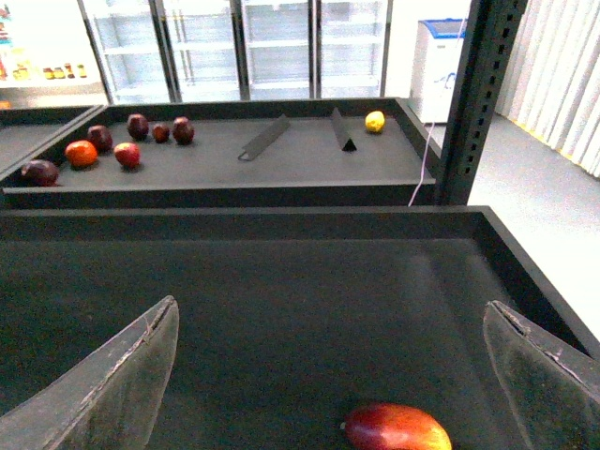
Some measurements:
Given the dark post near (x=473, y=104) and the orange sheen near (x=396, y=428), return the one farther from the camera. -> the dark post
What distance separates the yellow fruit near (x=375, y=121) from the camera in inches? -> It's roughly 51.6 inches from the lens.
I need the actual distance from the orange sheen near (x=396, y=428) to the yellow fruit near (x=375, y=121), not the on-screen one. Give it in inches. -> They're about 42.4 inches apart.
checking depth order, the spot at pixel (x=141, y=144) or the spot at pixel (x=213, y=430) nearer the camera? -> Going with the spot at pixel (x=213, y=430).
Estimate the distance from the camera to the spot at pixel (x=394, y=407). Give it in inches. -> I'd estimate 18.6 inches.
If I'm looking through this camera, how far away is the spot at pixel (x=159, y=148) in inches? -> That's 50.5 inches.
